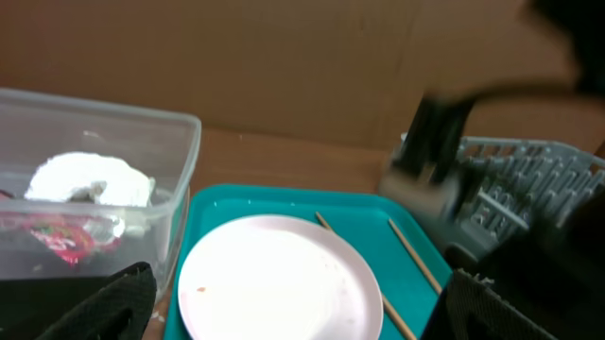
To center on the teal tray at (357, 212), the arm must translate right.
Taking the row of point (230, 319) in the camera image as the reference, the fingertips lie above it.
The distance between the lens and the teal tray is 44.3cm.
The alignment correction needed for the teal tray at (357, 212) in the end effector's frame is 7.8cm right and 17.7cm down.
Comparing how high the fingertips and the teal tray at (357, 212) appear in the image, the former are lower.
